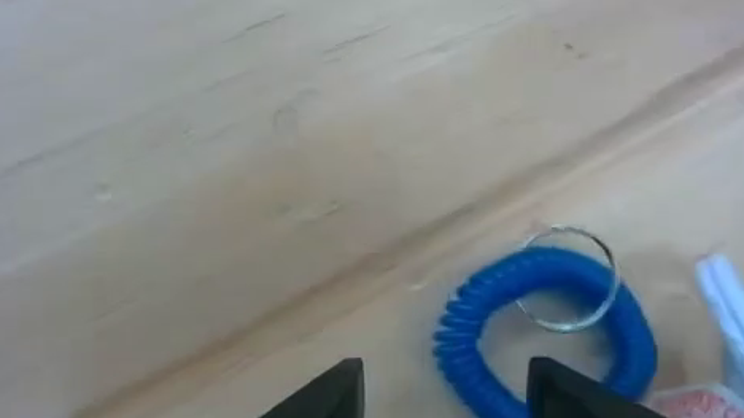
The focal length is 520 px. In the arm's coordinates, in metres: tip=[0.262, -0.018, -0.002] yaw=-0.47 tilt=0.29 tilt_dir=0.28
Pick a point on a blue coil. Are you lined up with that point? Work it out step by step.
Blue coil: pixel (538, 267)
Spot straight below the gripper: (443, 367)
Error right in the image ~ 0.022 m
Error up in the image ~ 0.023 m
Image right, in the arm's axes = (cos(yaw), sin(yaw)) = (cos(-0.47), sin(-0.47)) = (0.892, -0.453)
Image up, in the arm's axes = (-sin(yaw), cos(yaw)) = (0.453, 0.892)
Move = error right * image right + error up * image up = 0.022 * (0.892, -0.453) + 0.023 * (0.453, 0.892) = (0.030, 0.011) m
New position = tip + move = (0.262, -0.018) + (0.030, 0.011) = (0.292, -0.007) m
Distance to move = sqrt(0.030**2 + 0.011**2) = 0.032 m
Lined up (within 0.02 m)? 0.032 >= 0.02, so no
